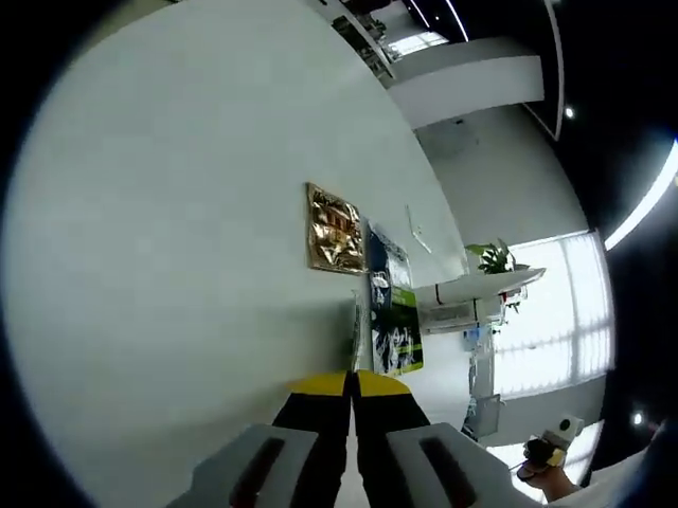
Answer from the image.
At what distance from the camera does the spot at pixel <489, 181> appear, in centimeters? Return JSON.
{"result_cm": 220.3}
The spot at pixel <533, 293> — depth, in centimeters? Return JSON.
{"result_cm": 179.3}
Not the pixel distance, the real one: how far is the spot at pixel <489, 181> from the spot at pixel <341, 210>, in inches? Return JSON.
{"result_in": 112.6}
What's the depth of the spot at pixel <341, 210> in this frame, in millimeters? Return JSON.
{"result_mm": 180}
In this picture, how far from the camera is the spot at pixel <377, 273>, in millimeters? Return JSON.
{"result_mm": 205}
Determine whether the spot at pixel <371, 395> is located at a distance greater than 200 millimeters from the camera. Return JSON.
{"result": false}
